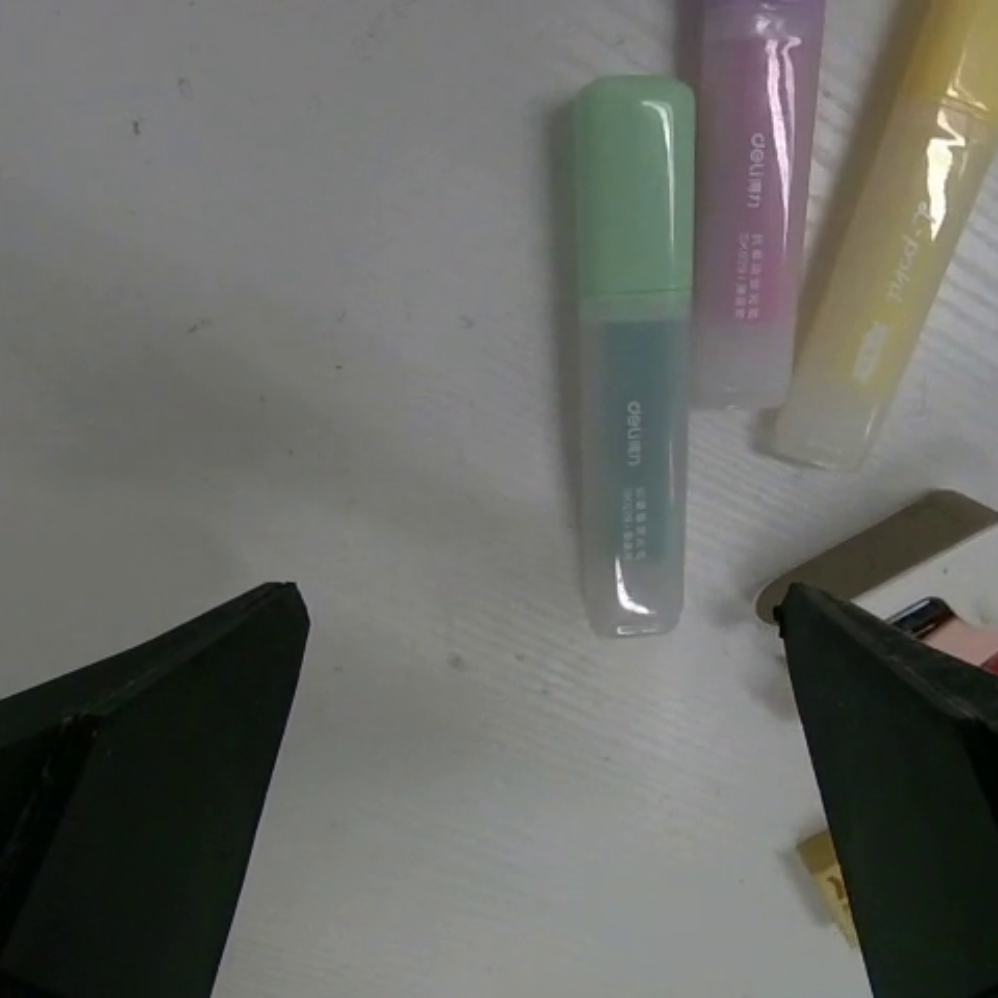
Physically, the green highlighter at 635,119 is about 0.12 metres in length.
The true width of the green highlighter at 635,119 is 0.02 metres.
